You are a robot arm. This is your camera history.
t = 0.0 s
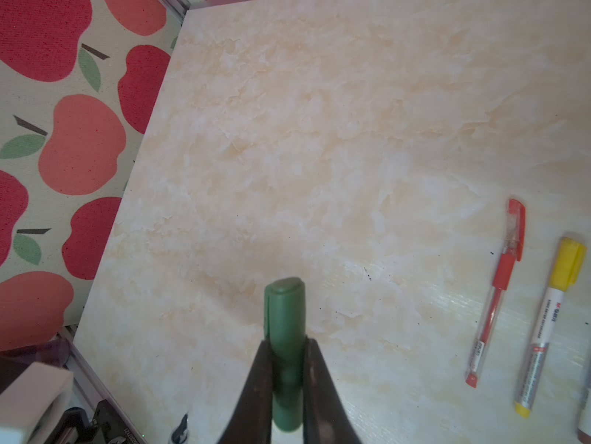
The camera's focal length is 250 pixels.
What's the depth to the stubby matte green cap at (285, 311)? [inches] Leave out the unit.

3.2

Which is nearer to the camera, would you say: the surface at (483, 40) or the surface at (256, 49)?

surface at (483, 40)

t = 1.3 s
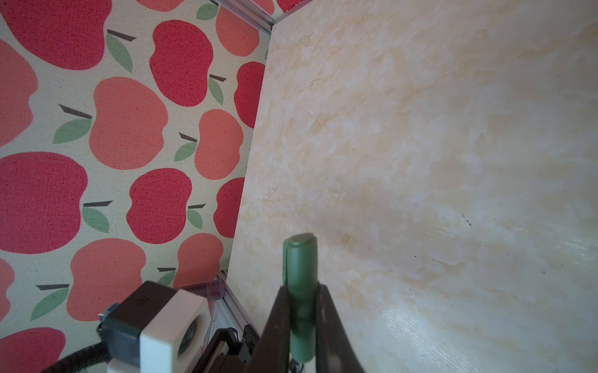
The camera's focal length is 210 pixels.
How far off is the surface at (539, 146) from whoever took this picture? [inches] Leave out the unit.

7.5

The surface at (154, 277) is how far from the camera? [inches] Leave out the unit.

21.7

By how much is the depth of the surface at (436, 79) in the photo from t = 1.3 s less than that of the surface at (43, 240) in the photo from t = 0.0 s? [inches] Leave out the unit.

8.1

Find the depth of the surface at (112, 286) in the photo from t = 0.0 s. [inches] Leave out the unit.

18.8

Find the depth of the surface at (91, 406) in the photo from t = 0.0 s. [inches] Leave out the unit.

17.8

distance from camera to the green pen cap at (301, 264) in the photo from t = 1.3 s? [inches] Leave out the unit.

3.2

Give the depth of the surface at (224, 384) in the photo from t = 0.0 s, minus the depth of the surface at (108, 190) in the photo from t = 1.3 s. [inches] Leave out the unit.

-4.7

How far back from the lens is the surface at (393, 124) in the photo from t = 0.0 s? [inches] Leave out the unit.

11.7

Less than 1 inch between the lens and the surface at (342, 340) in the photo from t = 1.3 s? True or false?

False

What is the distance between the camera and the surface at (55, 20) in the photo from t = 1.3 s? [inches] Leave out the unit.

15.0

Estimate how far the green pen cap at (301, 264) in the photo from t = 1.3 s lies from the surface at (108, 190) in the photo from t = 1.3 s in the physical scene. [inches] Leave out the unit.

22.6

